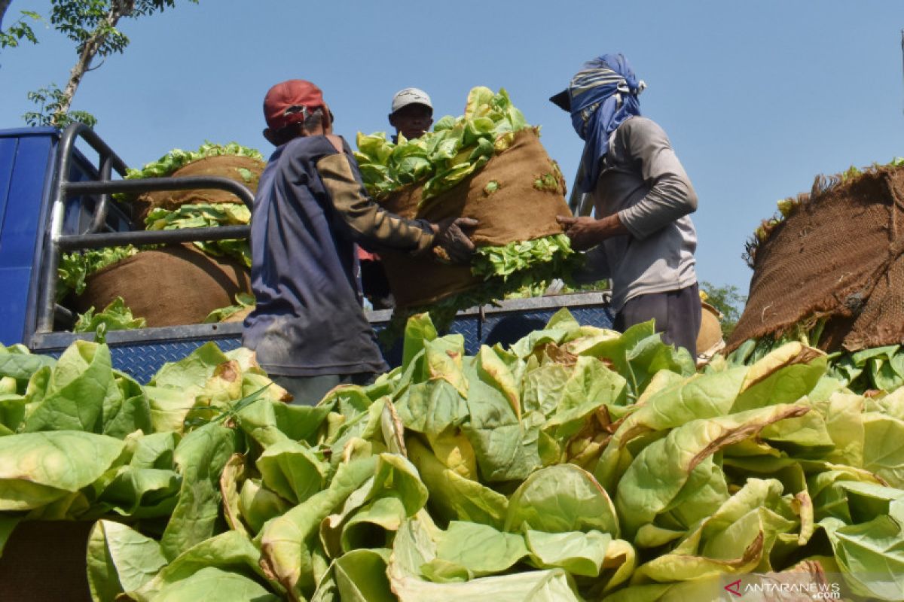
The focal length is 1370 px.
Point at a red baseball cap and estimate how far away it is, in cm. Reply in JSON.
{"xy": [291, 103], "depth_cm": 424.1}
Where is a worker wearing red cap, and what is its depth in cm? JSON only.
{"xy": [321, 250], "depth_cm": 406.1}
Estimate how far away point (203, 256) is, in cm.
505.4
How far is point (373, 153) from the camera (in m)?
4.387
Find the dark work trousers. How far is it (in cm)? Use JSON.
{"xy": [318, 385], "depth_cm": 397.2}
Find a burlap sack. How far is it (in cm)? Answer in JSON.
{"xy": [483, 207], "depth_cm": 420.7}
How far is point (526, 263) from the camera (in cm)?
415.6
